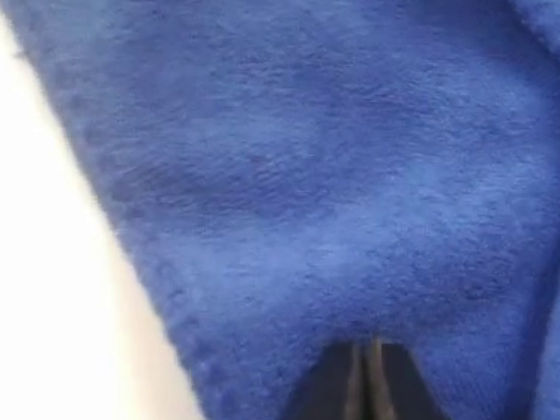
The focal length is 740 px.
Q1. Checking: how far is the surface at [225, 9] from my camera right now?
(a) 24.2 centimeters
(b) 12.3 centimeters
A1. b

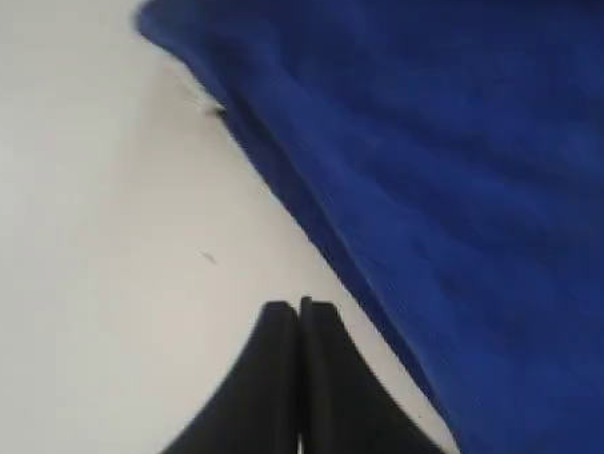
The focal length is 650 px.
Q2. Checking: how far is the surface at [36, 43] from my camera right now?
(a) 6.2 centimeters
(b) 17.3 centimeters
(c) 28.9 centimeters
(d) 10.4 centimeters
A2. c

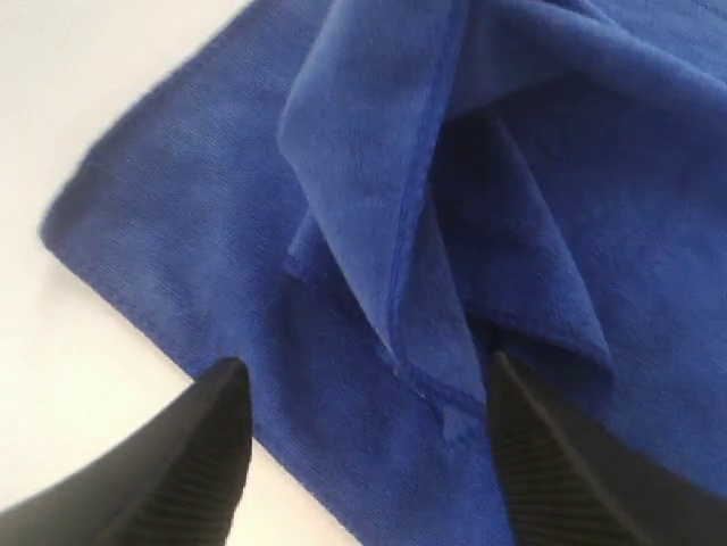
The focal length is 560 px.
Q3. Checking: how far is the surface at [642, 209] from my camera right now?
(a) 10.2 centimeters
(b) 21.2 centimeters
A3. b

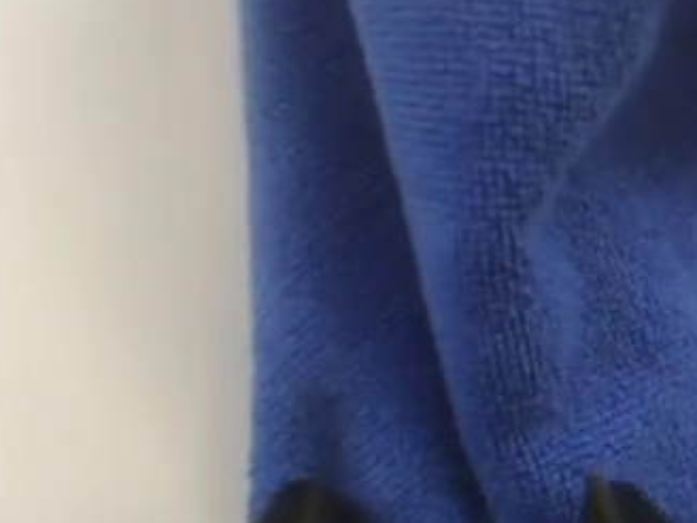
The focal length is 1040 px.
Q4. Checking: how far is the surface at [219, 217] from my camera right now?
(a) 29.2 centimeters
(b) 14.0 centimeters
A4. b

